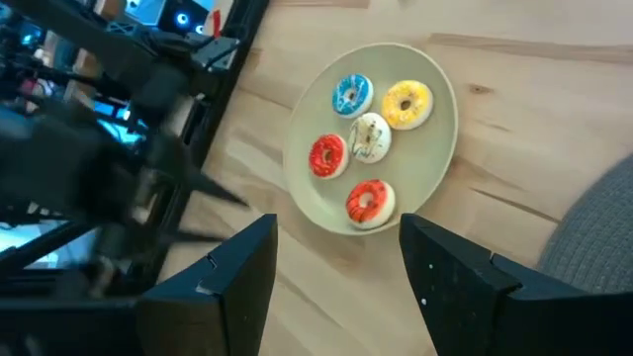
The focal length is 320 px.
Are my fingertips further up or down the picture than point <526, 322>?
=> In the picture, the fingertips appear further up.
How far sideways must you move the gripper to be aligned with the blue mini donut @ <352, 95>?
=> For the blue mini donut @ <352, 95>: 3.0 centimetres to the right.
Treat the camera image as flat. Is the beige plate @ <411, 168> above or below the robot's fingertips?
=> In the camera image, the beige plate @ <411, 168> is above the robot's fingertips.
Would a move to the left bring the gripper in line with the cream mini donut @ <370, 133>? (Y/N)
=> N
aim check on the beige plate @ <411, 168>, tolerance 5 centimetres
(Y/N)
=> N
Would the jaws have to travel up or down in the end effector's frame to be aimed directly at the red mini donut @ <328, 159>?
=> In the end effector's frame, pointing straight at the red mini donut @ <328, 159> requires the gripper to move down.
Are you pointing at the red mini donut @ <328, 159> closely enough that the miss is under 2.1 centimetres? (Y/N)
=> N
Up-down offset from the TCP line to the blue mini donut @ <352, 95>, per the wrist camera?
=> Offset is 1.4 centimetres up.
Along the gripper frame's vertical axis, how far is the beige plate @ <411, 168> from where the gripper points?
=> The up/down move of the end effector in its own frame that lines it up with the beige plate @ <411, 168> is 4.5 centimetres down.
